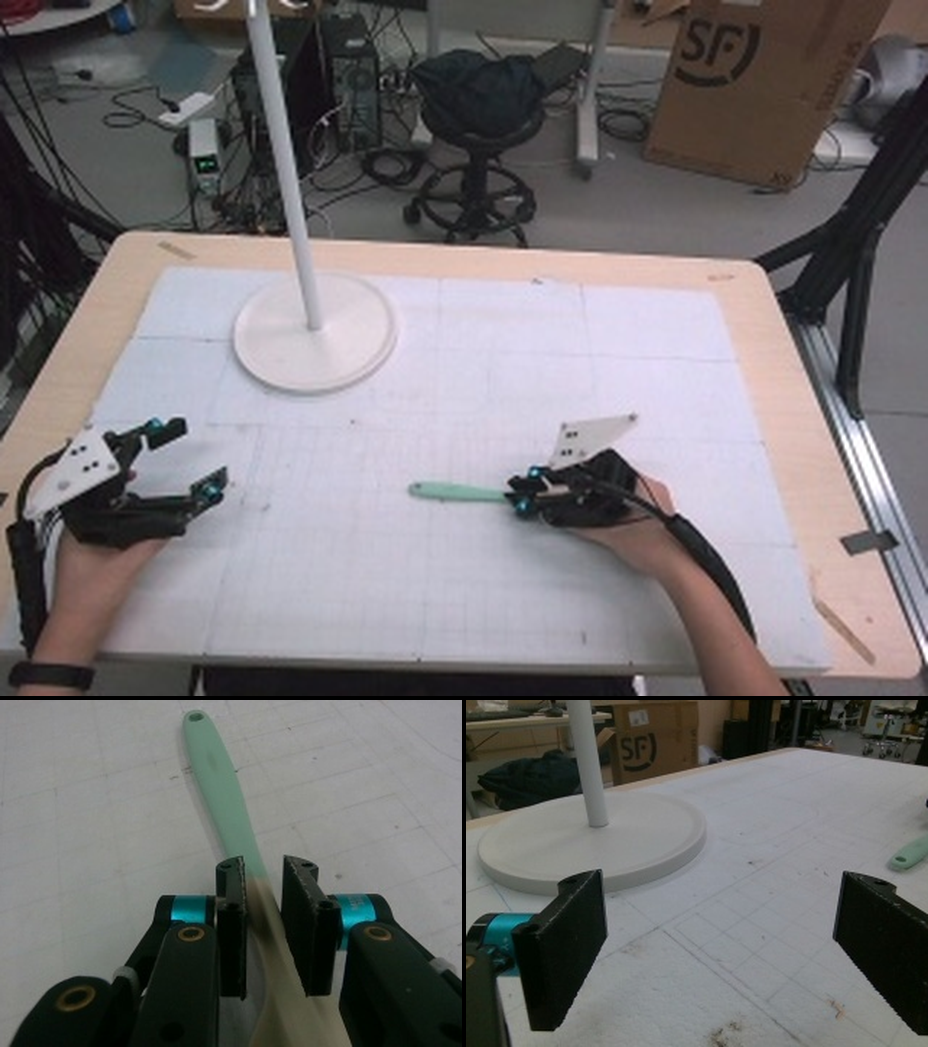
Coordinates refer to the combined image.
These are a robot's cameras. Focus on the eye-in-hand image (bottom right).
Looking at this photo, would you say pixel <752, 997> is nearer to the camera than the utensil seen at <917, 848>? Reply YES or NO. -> YES.
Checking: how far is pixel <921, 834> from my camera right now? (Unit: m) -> It's roughly 0.315 meters from the lens.
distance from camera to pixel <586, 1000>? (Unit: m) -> It's roughly 0.146 meters from the lens.
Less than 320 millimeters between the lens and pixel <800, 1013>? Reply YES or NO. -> YES.
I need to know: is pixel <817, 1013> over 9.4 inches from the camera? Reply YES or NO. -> NO.
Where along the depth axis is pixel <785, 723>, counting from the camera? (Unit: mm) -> Close to 3346 millimeters.
